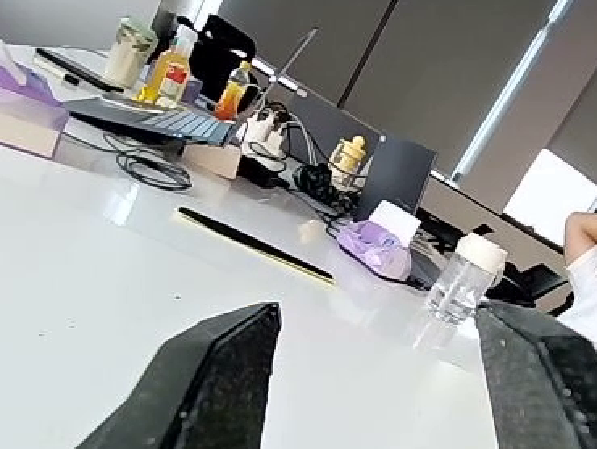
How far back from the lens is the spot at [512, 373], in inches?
2.9in
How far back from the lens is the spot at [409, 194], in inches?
35.2in
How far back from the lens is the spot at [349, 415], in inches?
14.4in
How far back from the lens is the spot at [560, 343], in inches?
2.6in
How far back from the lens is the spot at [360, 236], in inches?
33.5in
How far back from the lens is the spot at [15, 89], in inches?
21.3in
